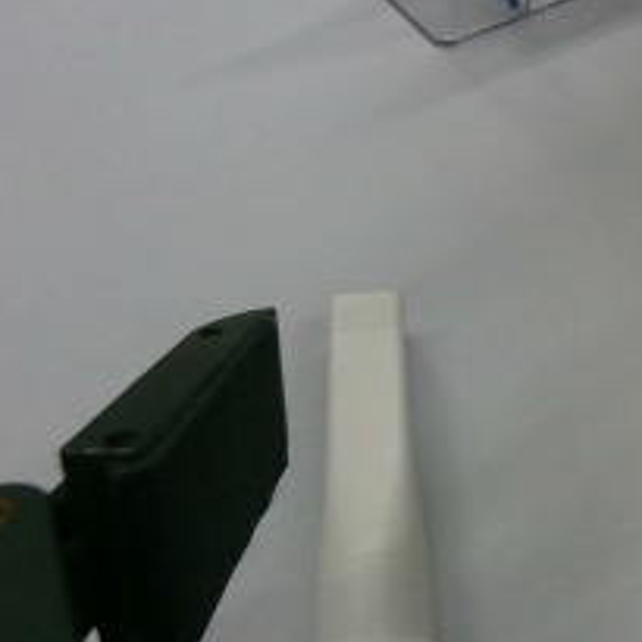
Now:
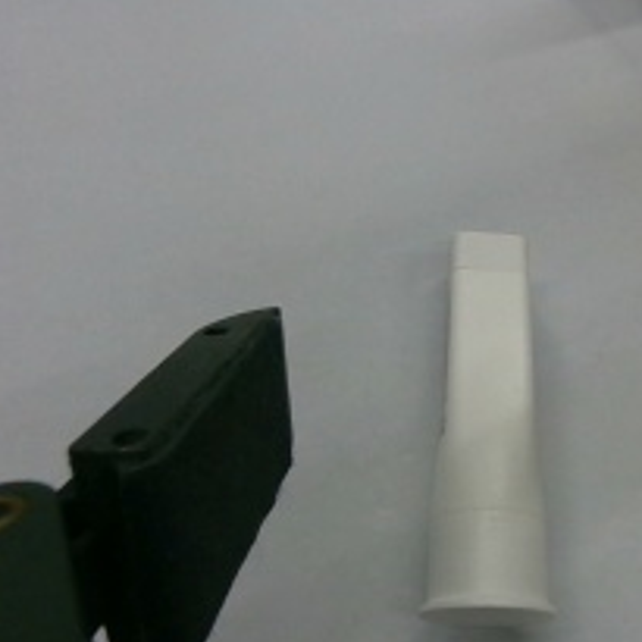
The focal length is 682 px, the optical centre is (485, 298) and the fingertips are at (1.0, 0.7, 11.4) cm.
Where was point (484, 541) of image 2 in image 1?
[360, 590]
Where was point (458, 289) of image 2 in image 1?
[333, 351]
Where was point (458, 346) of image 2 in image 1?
[333, 405]
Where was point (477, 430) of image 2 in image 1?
[352, 484]
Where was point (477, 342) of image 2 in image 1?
[350, 400]
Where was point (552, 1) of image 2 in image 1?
[432, 63]
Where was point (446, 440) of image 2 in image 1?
[327, 495]
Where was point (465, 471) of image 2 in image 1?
[341, 523]
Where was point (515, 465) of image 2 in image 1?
[389, 512]
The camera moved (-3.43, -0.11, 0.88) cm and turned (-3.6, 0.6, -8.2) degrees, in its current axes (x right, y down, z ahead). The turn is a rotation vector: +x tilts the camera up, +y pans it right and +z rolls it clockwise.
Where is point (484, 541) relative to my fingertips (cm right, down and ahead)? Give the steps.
In image 1: (360, 590)
Lens distortion: small
Corrected for the turn = (360, 590) rotated by (3.6, -0.6, 8.2) degrees = (319, 521)
Parallax in x = 319 - 484 = -165 px
Pixels from centre = 319 - 485 = -166 px
Depth = (focal length * move right - pixels from centre * move ahead) / parallax = (682 * (-3.43) - (-166) * 0.88) / (-165) = (-2339.26 - (-146.08)) / (-165) = -2193.18 / (-165) = 13.3 cm
Right of the camera = (x - centre x) * depth / focal length = (484 - 485) * 13.3 / 682 = 0.0 cm
Down from the camera = (y - centre y) * depth / focal length = (541 - 298) * 13.3 / 682 = 4.7 cm
From the fingertips = (right, down, depth) - fingertips = (0.0, 4.7, 13.3) - (1.0, 0.7, 11.4) = (-1.0, 4.0, 1.9) cm
Would the fingertips close on that exact spot? no
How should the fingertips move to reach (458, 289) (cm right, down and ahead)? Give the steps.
In image 1: (333, 351)
Lens distortion: small
Corrected for the turn = (333, 351) rotated by (3.6, -0.6, 8.2) degrees = (323, 286)
Parallax in x = 323 - 458 = -135 px
Pixels from centre = 323 - 485 = -162 px
Depth = (focal length * move right - pixels from centre * move ahead) / parallax = (682 * (-3.43) - (-162) * 0.88) / (-135) = (-2339.26 - (-142.56)) / (-135) = -2196.7 / (-135) = 16.3 cm
Right of the camera = (x - centre x) * depth / focal length = (458 - 485) * 16.3 / 682 = -0.6 cm
Down from the camera = (y - centre y) * depth / focal length = (289 - 298) * 16.3 / 682 = -0.2 cm
From the fingertips = (right, down, depth) - fingertips = (-0.6, -0.2, 16.3) - (1.0, 0.7, 11.4) = (-1.6, -0.9, 4.9) cm
Would the fingertips close on that exact spot? no
